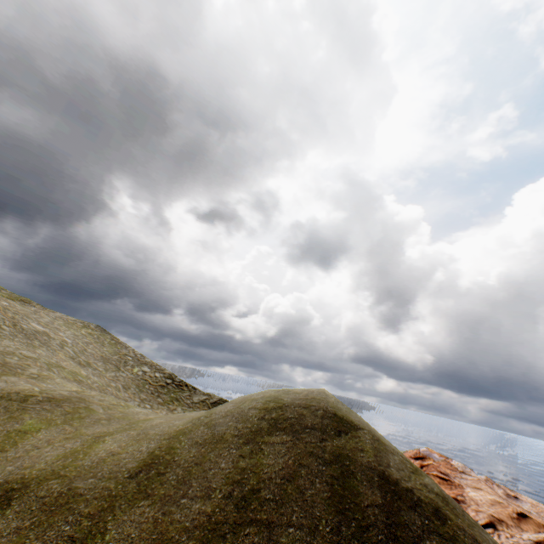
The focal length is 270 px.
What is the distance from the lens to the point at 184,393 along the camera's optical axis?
34156 millimetres

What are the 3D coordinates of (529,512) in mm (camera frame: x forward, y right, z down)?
(22094, 20955, 19574)

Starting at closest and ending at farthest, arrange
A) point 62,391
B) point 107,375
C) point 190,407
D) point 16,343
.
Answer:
point 62,391 → point 16,343 → point 107,375 → point 190,407

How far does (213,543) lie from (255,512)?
1206 mm

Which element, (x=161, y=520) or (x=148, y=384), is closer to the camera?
(x=161, y=520)

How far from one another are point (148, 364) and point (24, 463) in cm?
2978

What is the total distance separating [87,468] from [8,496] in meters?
1.82

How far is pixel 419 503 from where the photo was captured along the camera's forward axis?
8305 millimetres

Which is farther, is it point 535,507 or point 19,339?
point 535,507

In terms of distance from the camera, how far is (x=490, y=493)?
2006cm

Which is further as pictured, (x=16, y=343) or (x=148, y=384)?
(x=148, y=384)

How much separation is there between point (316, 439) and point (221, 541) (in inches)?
169

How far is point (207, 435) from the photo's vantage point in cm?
1014

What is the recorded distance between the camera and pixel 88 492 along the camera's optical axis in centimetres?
766

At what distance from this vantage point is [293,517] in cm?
721

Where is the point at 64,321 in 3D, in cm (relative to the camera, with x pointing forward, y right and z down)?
(3538, -2703, 647)

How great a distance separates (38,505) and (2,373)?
38.0 ft

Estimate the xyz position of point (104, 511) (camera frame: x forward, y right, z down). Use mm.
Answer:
(7164, -4422, 6302)

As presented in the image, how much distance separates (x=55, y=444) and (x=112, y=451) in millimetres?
2660

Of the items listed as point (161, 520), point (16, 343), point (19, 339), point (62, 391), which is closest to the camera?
point (161, 520)

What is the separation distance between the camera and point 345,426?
10820mm

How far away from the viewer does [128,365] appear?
112ft

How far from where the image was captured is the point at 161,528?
22.3 feet
